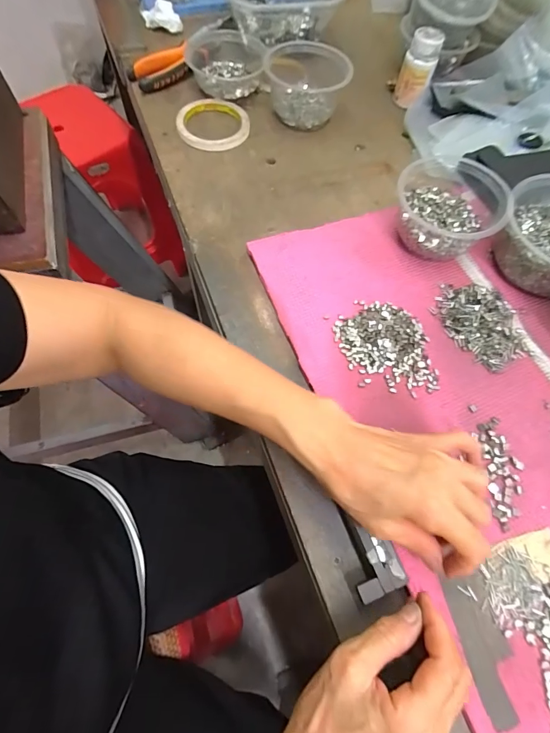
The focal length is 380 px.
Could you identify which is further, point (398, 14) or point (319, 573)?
point (398, 14)

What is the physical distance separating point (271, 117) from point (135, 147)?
0.521 m

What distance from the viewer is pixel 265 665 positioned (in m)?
0.798

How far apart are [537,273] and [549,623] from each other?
0.310 meters

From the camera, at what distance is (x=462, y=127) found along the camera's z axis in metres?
0.532

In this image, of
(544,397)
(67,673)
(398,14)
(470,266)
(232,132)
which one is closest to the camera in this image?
(67,673)

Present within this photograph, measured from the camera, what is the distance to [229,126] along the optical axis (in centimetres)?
51.7

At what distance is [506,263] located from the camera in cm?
40.9

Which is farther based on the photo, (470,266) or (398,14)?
(398,14)

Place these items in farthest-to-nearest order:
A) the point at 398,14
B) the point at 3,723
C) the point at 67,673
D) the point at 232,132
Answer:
the point at 398,14
the point at 232,132
the point at 67,673
the point at 3,723

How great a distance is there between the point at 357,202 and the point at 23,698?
1.797ft

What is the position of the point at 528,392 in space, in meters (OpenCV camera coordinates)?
(0.246, 0.026, 0.366)

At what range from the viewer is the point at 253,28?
57.0 cm

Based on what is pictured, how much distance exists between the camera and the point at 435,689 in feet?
0.706

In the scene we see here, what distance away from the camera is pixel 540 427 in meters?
0.352

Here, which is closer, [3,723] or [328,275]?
[3,723]

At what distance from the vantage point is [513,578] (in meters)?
0.296

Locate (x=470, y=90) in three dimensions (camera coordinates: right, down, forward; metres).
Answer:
(0.274, -0.388, 0.529)

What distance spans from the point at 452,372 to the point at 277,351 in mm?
173

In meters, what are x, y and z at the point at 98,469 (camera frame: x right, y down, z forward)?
(-0.221, 0.129, 0.471)

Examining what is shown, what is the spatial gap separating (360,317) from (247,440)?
0.705 meters

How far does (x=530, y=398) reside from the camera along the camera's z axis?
0.364 m

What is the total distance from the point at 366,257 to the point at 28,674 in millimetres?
447
